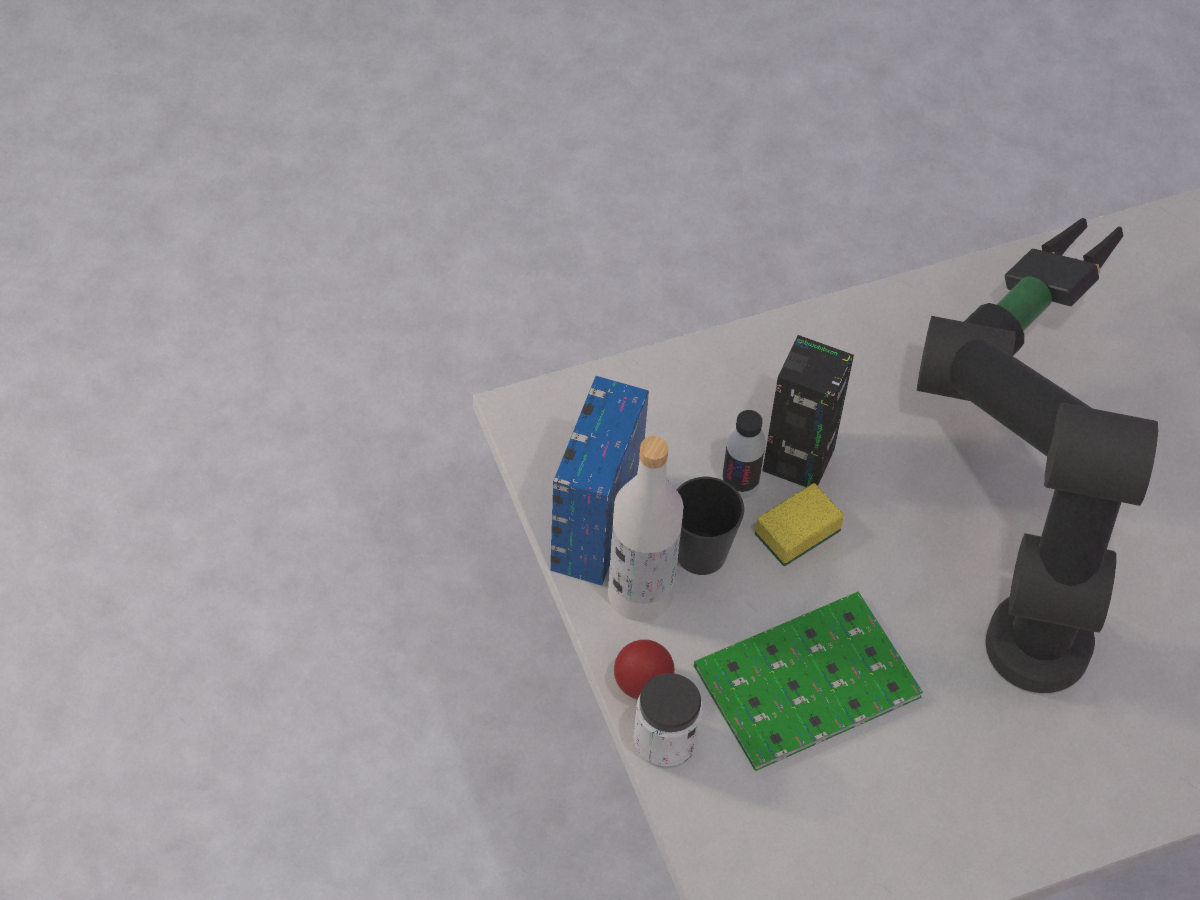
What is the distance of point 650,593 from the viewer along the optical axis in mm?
2717

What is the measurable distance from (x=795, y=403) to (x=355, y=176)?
1375 millimetres

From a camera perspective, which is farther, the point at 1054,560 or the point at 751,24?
the point at 751,24

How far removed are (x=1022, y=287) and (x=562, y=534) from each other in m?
0.64

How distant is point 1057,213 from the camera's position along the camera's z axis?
3923 mm

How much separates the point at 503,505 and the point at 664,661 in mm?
937

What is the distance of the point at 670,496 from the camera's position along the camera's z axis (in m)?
2.60

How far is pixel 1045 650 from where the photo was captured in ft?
8.85

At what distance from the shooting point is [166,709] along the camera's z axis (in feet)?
11.02

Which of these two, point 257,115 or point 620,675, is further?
point 257,115

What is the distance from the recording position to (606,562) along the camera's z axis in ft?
9.09

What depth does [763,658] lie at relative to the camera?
2731 mm

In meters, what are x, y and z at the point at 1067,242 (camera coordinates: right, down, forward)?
(0.578, -0.256, 2.965)

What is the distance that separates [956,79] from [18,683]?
1856 millimetres

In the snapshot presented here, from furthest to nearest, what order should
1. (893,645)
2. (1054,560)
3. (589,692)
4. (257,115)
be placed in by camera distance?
(257,115)
(589,692)
(893,645)
(1054,560)

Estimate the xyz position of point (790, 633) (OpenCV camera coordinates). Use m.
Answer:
(0.218, 0.210, 2.751)

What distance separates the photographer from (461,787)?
10.852ft
